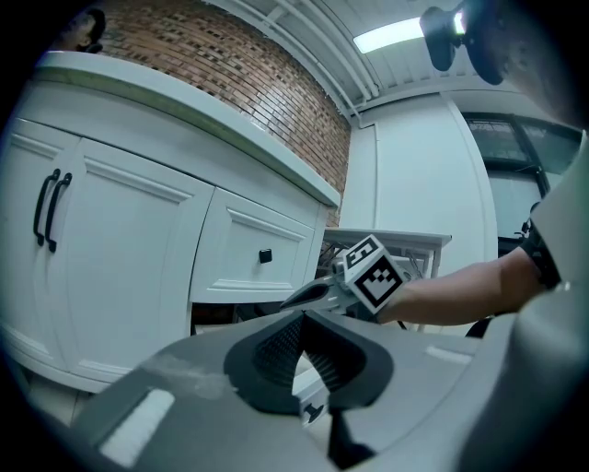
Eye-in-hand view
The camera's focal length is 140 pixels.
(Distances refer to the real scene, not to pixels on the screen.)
| Euclidean point (345, 299)–point (358, 146) | 70 in |
| camera depth of point (168, 203) | 7 in |
| nearer to lens (point (259, 210) / point (358, 182)) | point (259, 210) |
| point (318, 112) z distance from camera | 42 in |
| z offset point (345, 299) from point (387, 289) | 1 in |
| direct distance point (387, 289)–point (318, 112) | 62 in |
